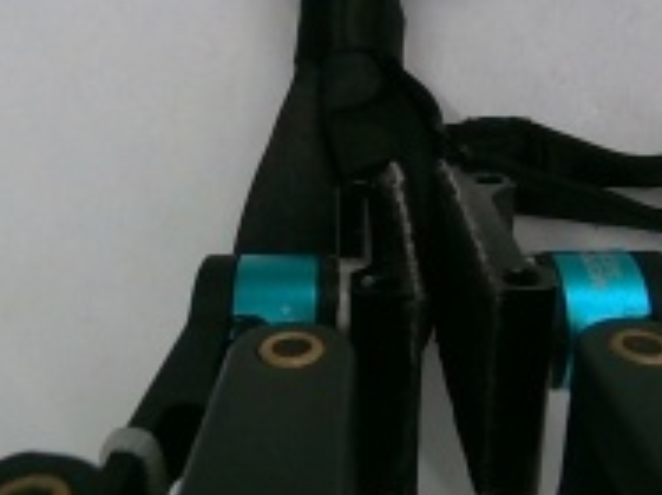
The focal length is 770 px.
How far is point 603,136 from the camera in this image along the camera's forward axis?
10.5 centimetres

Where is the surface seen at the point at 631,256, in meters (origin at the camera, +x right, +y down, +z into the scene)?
(0.033, 0.001, 0.085)

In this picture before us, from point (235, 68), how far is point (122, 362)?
5.4 centimetres

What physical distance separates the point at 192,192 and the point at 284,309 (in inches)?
2.14

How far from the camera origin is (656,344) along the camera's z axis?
0.232ft

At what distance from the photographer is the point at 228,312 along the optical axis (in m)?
0.085

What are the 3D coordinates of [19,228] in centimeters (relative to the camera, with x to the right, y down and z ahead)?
(-5.7, -0.4, 14.1)

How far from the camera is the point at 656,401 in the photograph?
63mm

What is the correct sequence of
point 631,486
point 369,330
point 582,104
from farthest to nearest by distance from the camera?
point 582,104 > point 369,330 > point 631,486

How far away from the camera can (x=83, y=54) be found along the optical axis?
147mm

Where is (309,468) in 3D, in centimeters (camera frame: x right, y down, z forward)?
(-0.1, 1.6, 5.7)

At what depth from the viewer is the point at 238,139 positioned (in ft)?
0.436

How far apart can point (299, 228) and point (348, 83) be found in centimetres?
2.0

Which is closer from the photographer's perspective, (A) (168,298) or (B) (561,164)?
(B) (561,164)

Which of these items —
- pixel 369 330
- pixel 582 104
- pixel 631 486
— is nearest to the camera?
pixel 631 486

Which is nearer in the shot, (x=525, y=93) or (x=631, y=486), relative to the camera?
(x=631, y=486)

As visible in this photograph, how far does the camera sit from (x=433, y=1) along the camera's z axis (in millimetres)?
129

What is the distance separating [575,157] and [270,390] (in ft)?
0.170

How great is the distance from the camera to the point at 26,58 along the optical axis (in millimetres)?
151

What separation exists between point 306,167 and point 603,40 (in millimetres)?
55

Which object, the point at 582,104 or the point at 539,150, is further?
the point at 582,104

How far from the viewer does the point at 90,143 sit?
142 mm

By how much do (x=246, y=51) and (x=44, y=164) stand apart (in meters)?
0.043
